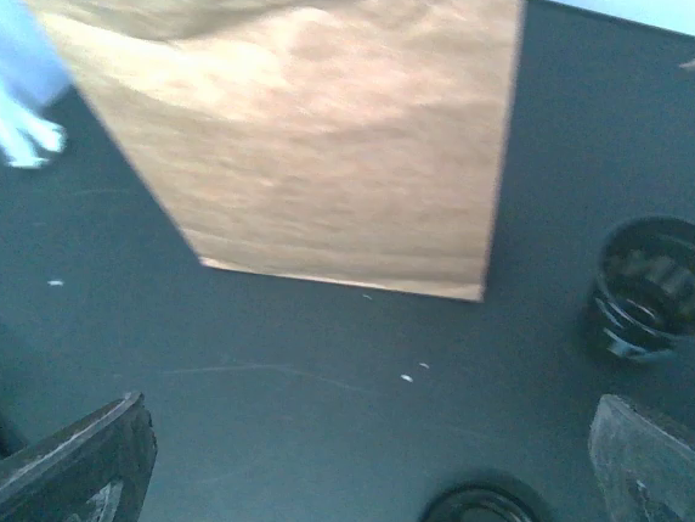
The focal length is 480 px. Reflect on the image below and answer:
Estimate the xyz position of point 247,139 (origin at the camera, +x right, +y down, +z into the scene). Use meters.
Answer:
(-0.061, -0.074, 0.289)

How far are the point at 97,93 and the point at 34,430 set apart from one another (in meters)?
0.300

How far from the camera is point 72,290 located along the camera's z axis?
1.574 feet

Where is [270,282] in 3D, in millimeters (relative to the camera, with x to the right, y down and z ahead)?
(-72, 20, 445)

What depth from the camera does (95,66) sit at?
0.275 m

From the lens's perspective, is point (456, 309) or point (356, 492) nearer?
point (356, 492)

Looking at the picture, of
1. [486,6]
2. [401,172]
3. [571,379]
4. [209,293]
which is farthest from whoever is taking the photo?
[209,293]

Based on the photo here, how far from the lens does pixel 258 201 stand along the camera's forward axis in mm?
341

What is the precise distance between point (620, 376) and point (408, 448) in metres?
0.169

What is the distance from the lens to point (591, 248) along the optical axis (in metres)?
0.407

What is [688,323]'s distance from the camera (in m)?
0.334

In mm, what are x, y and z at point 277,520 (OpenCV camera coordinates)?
(-51, 188, 346)

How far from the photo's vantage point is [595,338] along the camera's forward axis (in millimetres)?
346

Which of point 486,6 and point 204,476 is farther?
point 204,476

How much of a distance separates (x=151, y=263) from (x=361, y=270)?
222mm

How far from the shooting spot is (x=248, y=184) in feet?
1.073

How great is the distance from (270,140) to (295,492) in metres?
0.253

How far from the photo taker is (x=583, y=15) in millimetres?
553

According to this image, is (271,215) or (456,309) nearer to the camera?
(271,215)

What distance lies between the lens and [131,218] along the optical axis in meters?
0.513

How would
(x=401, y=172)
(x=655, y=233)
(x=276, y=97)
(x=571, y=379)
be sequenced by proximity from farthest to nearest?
(x=571, y=379) → (x=655, y=233) → (x=401, y=172) → (x=276, y=97)

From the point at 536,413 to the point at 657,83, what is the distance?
375 millimetres

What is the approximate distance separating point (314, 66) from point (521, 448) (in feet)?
0.960
